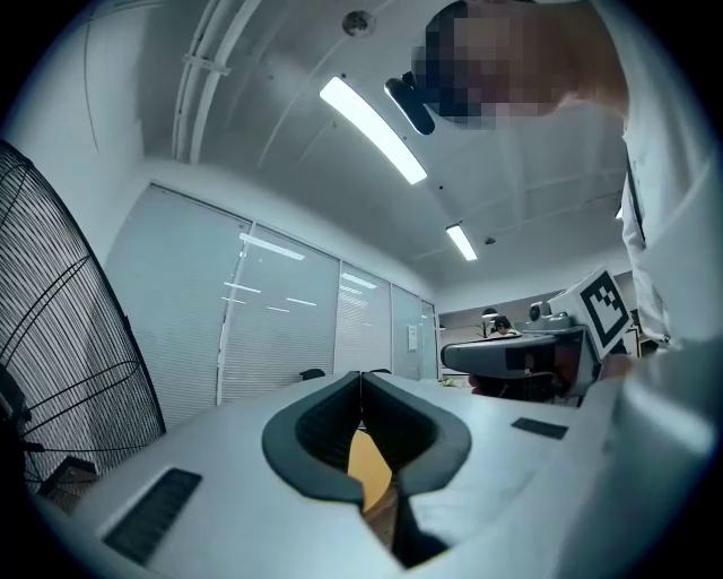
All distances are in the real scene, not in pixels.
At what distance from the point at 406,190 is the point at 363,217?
0.815 metres

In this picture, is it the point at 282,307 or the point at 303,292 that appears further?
the point at 303,292

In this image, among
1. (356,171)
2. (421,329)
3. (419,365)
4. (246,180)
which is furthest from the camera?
(421,329)

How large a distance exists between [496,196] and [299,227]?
3262 mm

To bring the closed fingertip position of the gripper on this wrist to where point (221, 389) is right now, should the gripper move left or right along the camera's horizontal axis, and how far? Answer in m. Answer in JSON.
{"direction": "left", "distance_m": 1.080}

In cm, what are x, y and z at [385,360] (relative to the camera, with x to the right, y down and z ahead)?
(36.9, 105.1, 240.6)

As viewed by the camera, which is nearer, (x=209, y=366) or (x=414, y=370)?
(x=209, y=366)

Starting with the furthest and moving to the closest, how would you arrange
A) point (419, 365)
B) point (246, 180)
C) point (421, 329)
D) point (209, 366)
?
1. point (421, 329)
2. point (419, 365)
3. point (246, 180)
4. point (209, 366)

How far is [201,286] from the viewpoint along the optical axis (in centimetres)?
103.9

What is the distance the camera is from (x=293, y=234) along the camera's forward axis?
5.525 feet

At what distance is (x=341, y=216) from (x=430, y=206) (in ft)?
5.073

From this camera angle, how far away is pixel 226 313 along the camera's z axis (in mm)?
1148

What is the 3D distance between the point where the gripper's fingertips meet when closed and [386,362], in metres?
2.546

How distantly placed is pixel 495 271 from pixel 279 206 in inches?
187.55

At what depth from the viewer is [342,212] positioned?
236.4 cm

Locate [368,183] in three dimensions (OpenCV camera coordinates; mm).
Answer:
(121, -1604, 2349)

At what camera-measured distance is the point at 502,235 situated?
9.859 feet

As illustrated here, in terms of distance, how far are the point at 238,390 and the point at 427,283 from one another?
160.85 inches

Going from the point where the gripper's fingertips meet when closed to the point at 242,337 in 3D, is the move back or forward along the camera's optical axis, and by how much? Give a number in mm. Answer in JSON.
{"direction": "forward", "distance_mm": 1093}

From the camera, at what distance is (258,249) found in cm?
142.4

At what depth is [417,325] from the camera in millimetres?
3281

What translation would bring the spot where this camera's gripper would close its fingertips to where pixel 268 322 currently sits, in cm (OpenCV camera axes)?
(-82.1, 24.2, 127.1)

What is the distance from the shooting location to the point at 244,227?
1354mm

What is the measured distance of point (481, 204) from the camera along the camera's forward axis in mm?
2545

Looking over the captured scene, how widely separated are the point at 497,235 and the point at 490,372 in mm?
4269

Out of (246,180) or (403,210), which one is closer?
(246,180)

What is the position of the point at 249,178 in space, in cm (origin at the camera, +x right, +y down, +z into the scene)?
(-116.9, -116.6, 141.3)
